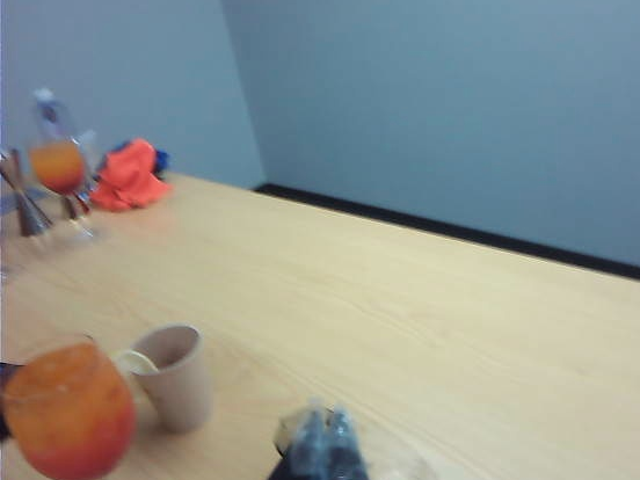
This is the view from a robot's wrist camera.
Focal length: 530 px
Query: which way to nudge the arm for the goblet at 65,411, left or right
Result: left
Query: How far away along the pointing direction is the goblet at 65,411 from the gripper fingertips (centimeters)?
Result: 17.0 cm
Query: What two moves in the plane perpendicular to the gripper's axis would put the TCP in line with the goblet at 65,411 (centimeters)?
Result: 20.6 cm to the left and 21.8 cm down
